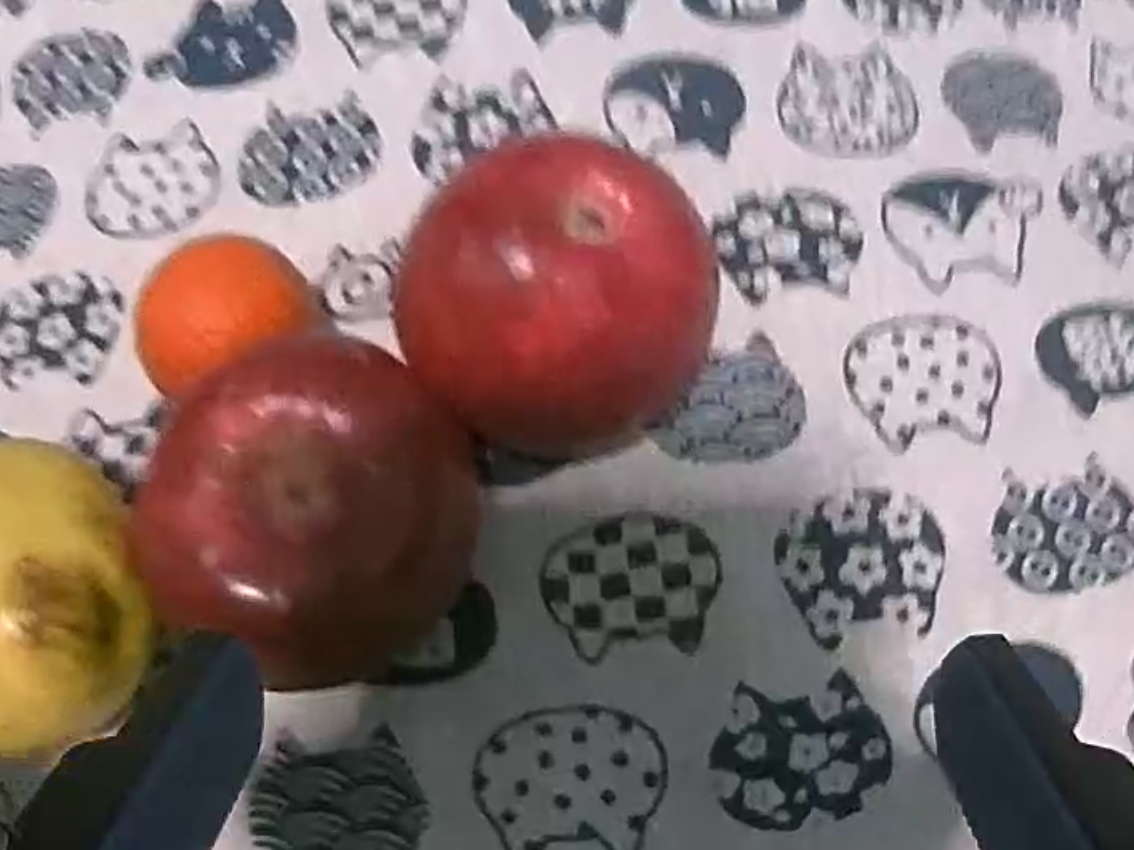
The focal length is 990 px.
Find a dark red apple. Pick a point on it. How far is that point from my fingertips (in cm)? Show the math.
Where the fingertips would meet: at (607, 661), depth ≈ 12.9 cm
Dark red apple: at (558, 288), depth ≈ 19.0 cm
Ahead = object depth − fingertip depth = 19.0 − 12.9 = 6.1 cm
Right of the fingertips ≈ -0.9 cm
Down from the fingertips ≈ -5.6 cm
Straight-line distance = √(ahead² + right² + down²) = √(6.1² + (-0.9)² + (-5.6)²) = 8.3 cm
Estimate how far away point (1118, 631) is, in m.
0.208
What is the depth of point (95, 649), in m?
0.165
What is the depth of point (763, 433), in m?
0.238
